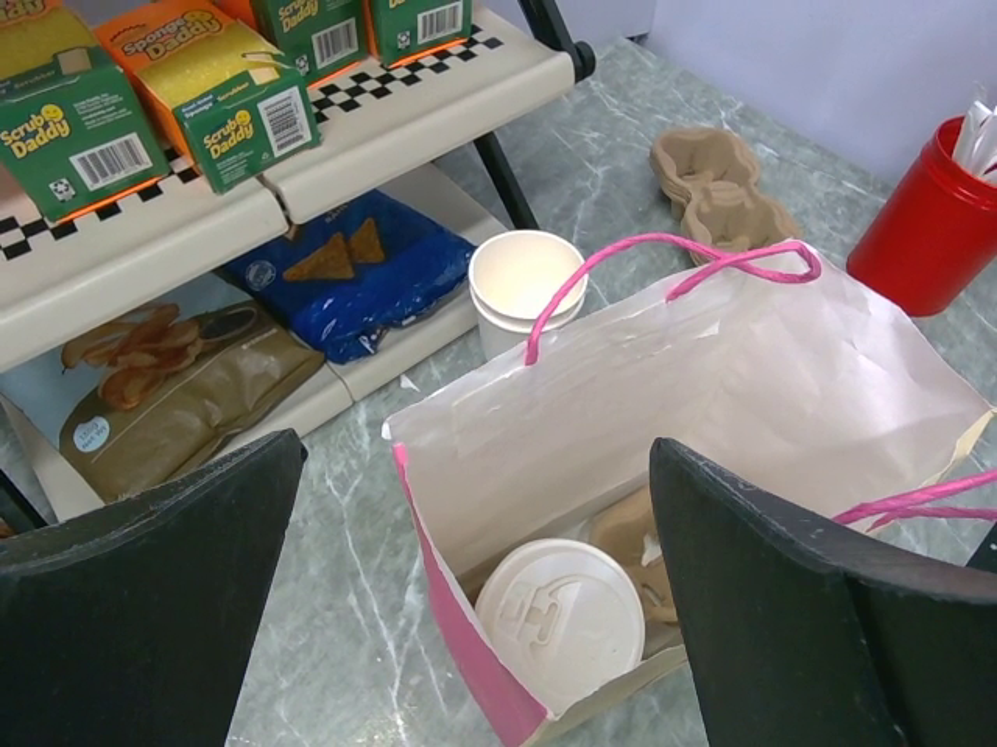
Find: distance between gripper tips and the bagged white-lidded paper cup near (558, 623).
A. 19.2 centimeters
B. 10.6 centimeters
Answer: A
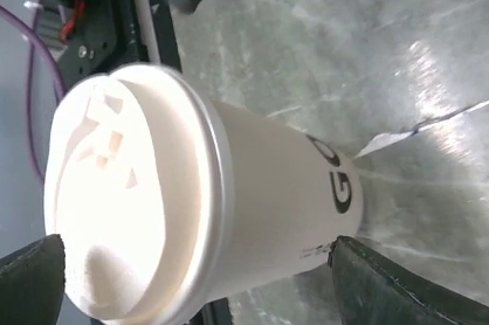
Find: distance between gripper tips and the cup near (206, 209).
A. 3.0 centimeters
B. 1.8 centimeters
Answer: A
